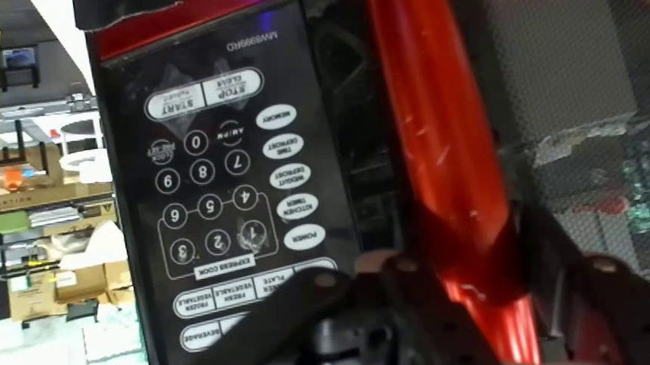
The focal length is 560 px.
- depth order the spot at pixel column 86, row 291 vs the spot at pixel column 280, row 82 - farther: The spot at pixel column 86, row 291.
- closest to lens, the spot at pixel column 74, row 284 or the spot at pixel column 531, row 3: The spot at pixel column 531, row 3.
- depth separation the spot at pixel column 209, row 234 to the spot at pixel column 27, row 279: 297 cm.
